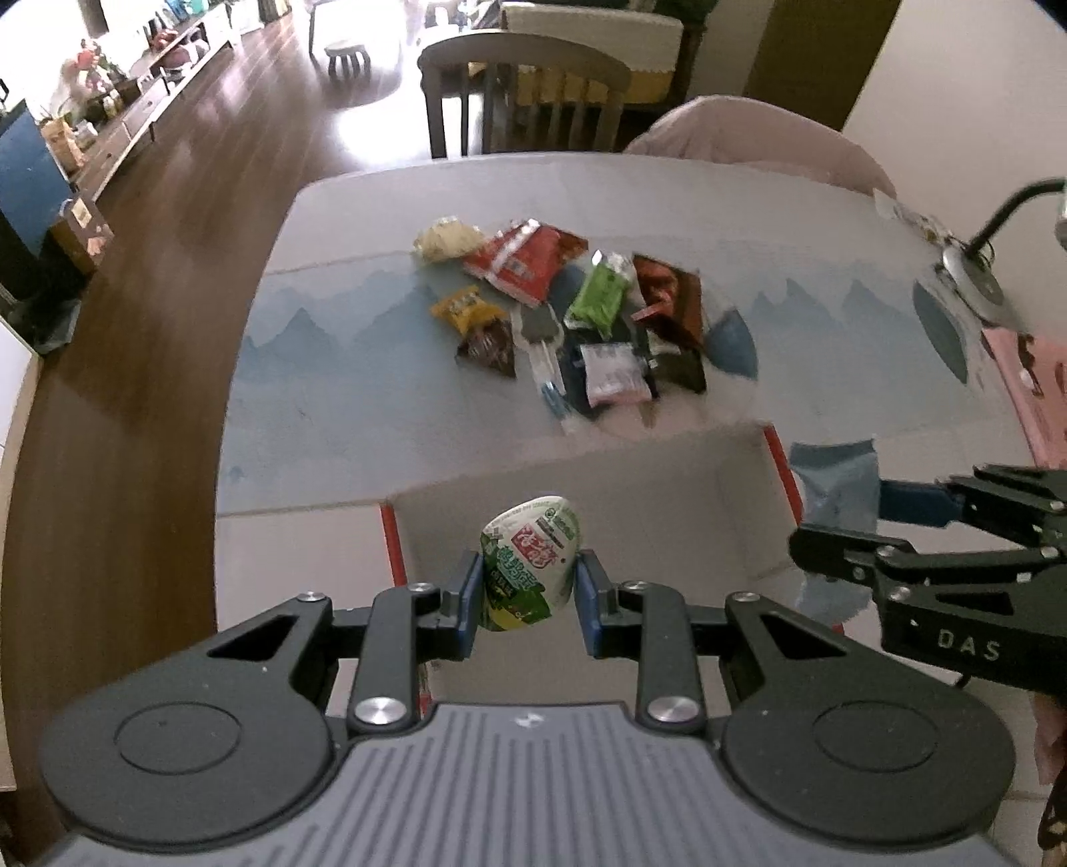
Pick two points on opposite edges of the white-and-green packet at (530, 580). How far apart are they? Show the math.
Real span ≈ 3.8 cm
Opposite edges: (530, 500), (530, 625)
Span in pixels = 625 - 500 = 125 px
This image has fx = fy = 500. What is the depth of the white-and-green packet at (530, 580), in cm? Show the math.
Distance from the camera = focal length * real span / span in pixels = 500 * 3.8 / 125 = 15.2 cm
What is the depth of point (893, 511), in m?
0.180
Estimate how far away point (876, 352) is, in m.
0.527
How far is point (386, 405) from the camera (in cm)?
45.1
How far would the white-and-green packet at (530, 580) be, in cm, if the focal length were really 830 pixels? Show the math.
Distance from the camera = focal length * real span / span in pixels = 830 * 3.8 / 125 = 25.2 cm
